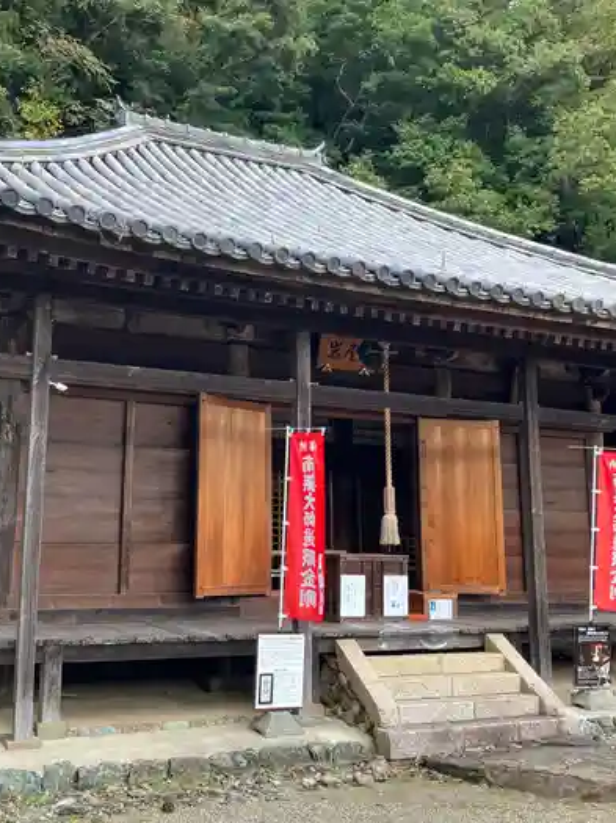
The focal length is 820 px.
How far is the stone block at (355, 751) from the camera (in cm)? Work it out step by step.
Opposite edges: (330, 753), (373, 750)
Physical size ≈ 34.9 cm
Size in pixels = √((373 − 330)² + (753 − 750)²) = 43 px
Distance = focal length × physical size / size in pixels = 820 × 34.9 / 43 = 665.5 cm
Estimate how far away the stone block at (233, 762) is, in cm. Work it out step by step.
Opposite edges: (210, 764), (257, 759)
Physical size ≈ 35.9 cm
Size in pixels = √((257 − 210)² + (764 − 759)²) = 47 px
Distance = focal length × physical size / size in pixels = 820 × 35.9 / 47 = 626.3 cm
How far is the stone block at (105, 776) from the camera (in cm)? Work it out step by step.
Opposite edges: (76, 782), (127, 770)
Physical size ≈ 37.4 cm
Size in pixels = √((127 − 76)² + (782 − 770)²) = 52 px
Distance = focal length × physical size / size in pixels = 820 × 37.4 / 52 = 589.8 cm
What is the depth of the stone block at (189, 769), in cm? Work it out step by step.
Opposite edges: (168, 769), (210, 769)
Physical size ≈ 31.1 cm
Size in pixels = 210 − 168 = 42 px
Distance = focal length × physical size / size in pixels = 820 × 31.1 / 42 = 607.2 cm
